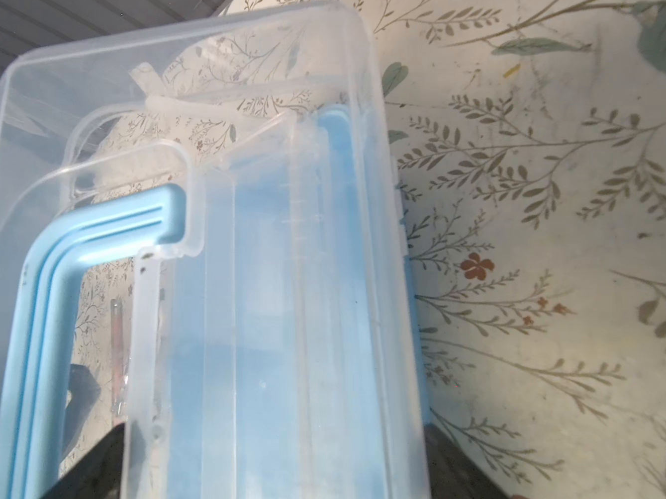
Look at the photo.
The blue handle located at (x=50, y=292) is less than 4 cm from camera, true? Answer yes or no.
No

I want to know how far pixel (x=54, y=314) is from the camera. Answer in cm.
About 8.4 cm

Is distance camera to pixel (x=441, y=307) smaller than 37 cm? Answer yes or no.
Yes

